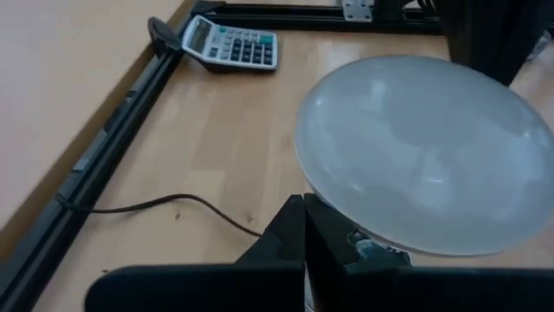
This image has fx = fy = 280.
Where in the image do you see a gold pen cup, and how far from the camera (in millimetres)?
No gold pen cup in view, so I can't say.

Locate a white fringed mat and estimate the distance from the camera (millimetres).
I can't answer that: there isn't a white fringed mat in the photo.

I'm trying to figure out if pixel [181, 228] or pixel [313, 204] is closer to the camera. Which?
It's pixel [313, 204].

Pixel [386, 77] is less than 200 mm from camera, true?
Yes

Answer this for the image: the calculator closer to the camera than pixel [232, 144]?
No

